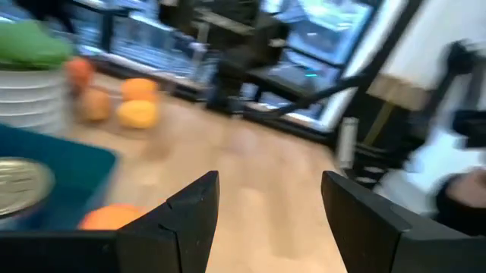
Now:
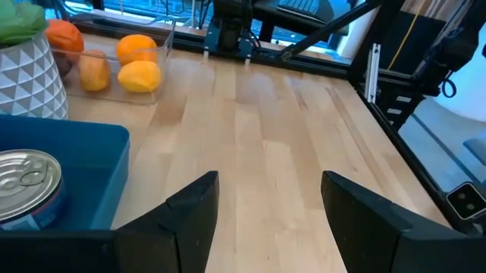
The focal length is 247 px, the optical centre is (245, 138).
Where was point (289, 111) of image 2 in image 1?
[269, 164]
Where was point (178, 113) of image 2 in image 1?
[166, 151]
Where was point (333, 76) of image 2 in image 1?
[314, 140]
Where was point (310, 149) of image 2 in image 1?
[285, 201]
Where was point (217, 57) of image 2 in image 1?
[209, 108]
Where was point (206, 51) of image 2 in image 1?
[200, 102]
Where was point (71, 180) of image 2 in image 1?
[49, 196]
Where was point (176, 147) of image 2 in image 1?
[158, 181]
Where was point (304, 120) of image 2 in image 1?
[282, 174]
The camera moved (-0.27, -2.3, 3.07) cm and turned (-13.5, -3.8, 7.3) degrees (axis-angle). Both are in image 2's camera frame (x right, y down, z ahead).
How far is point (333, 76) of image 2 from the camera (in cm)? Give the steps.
Same point in image 1: (314, 140)
Lens distortion: small
With the camera's turn undone = (314, 140) rotated by (13.5, 3.8, -7.3) degrees = (330, 70)
Parallax in y = 70 - 76 = -6 px, too small to triangulate
Estimated depth ≈ 70.6 cm
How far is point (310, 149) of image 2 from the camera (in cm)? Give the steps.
Same point in image 1: (285, 201)
Lens distortion: small
With the camera's turn undone = (285, 201) rotated by (13.5, 3.8, -7.3) degrees = (305, 136)
Parallax in y = 136 - 149 = -13 px
Pixels from centre = 136 - 138 = -2 px
Depth = (focal length × move down - pixels from centre × move ahead) / parallax = (247 × (-2.3) - (-2) × 3.07) / (-13) = (-568.1 - (-6.14)) / (-13) = -561.96 / (-13) = 43.2 cm
